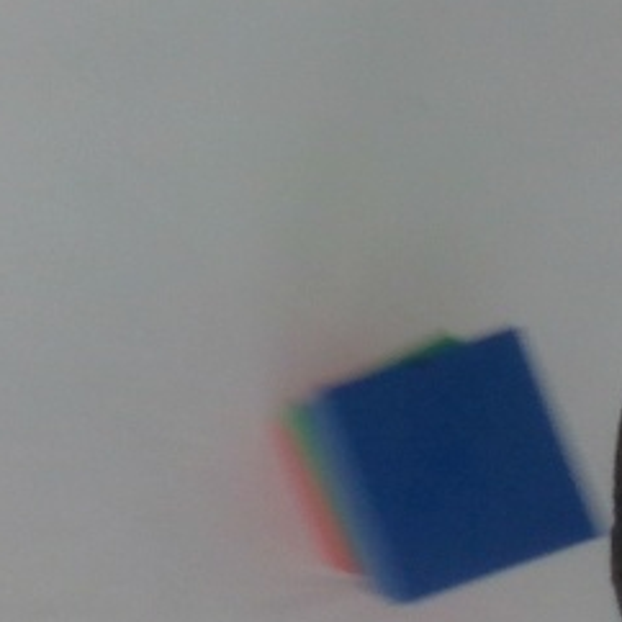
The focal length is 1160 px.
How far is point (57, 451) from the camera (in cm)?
40.2
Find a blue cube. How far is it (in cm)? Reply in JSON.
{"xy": [458, 463], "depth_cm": 26.9}
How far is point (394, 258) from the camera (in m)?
0.427
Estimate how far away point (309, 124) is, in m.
0.439
